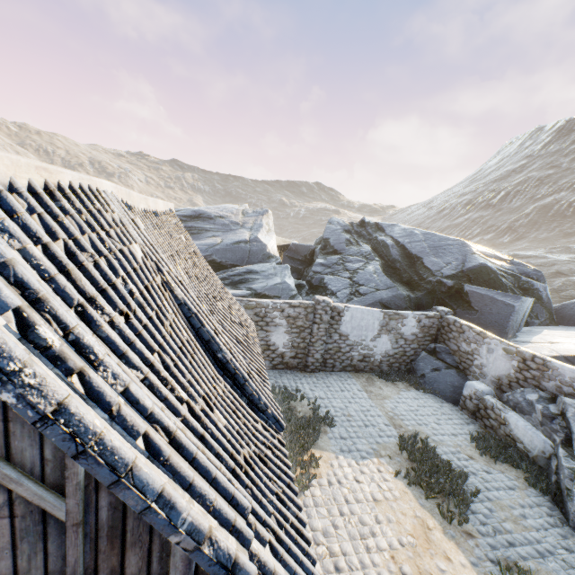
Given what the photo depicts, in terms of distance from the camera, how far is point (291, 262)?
79.0ft

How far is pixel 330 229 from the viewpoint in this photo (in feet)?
73.6

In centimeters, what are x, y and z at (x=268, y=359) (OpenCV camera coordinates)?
(-80, 300, 1192)

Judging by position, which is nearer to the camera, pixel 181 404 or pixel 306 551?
pixel 181 404

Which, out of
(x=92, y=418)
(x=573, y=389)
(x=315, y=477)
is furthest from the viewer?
(x=573, y=389)

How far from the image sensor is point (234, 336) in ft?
19.1

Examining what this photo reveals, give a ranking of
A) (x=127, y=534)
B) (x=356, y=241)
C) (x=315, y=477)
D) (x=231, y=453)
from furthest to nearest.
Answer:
(x=356, y=241)
(x=315, y=477)
(x=231, y=453)
(x=127, y=534)

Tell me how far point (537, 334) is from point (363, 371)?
874 cm

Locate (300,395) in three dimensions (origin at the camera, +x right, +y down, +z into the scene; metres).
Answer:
(0.46, 3.80, 10.09)

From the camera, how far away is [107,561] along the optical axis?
1.81m

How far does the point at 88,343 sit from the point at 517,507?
1016cm

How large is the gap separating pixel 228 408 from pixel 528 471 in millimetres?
10019

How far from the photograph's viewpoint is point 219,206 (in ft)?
87.7

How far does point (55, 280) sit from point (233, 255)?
716 inches

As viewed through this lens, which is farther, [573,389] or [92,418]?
[573,389]

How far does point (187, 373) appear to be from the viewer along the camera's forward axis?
2539 millimetres

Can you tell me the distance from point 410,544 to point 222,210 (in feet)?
79.8

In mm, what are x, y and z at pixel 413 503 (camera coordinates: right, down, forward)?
(2984, 5108, 6797)

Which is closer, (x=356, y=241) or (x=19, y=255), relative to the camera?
(x=19, y=255)

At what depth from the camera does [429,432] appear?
9492mm

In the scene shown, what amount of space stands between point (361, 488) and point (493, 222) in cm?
8507

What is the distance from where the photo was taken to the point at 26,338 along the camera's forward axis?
1213mm

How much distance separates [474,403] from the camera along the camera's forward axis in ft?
34.7
